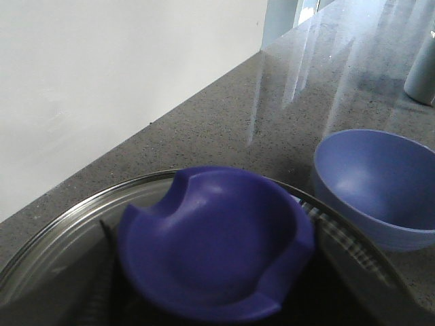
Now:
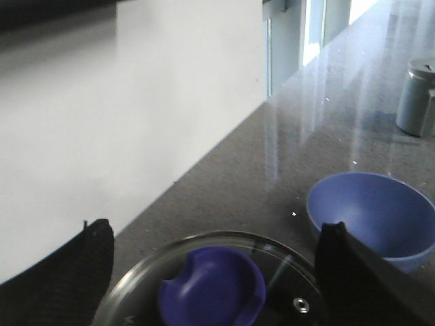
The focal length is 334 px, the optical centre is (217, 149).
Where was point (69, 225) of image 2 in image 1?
[11, 152]
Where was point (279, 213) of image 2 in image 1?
[272, 169]
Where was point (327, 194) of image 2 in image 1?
[332, 152]
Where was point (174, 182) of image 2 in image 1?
[151, 123]
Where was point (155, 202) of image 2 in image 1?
[126, 142]
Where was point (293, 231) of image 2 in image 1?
hidden
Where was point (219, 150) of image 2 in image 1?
[206, 95]
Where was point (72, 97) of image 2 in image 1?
out of view
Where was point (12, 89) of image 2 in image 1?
out of view
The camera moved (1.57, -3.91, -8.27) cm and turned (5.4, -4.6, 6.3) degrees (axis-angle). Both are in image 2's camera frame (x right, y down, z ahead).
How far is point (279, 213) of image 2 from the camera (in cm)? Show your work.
In image 1: (272, 169)
Lens distortion: small
Without the rotation = (272, 169) rotated by (-5.4, 4.6, -6.3) degrees = (304, 194)
Disparity in x = 304 - 279 = 25 px
Pixels from centre = 304 - 217 = 87 px
Depth = (focal length * move right - pixels from centre * move ahead) / disparity = (334 * 1.57 - 87 * (-8.27)) / 25 = (524.38 - (-719.49)) / 25 = 1243.87 / 25 = 49.8 cm
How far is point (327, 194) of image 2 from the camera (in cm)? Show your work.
In image 1: (332, 152)
Lens distortion: small
Without the rotation = (332, 152) rotated by (-5.4, 4.6, -6.3) degrees = (365, 170)
Disparity in x = 365 - 327 = 38 px
Pixels from centre = 365 - 217 = 148 px
Depth = (focal length * move right - pixels from centre * move ahead) / disparity = (334 * 1.57 - 148 * (-8.27)) / 38 = (524.38 - (-1223.96)) / 38 = 1748.34 / 38 = 46.0 cm
